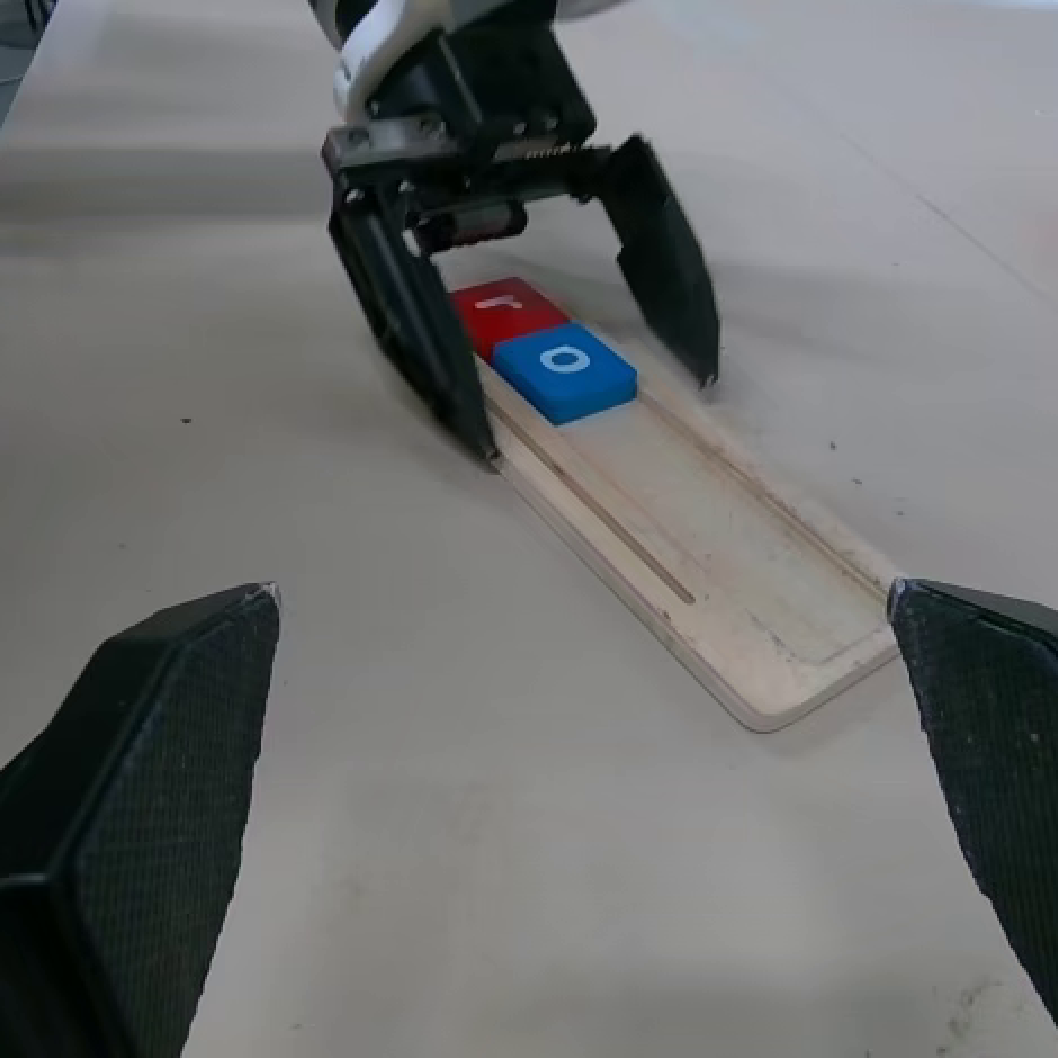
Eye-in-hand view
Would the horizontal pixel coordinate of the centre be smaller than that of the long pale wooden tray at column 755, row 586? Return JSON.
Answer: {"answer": "yes"}
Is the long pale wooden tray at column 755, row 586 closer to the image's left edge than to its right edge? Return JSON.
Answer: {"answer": "no"}
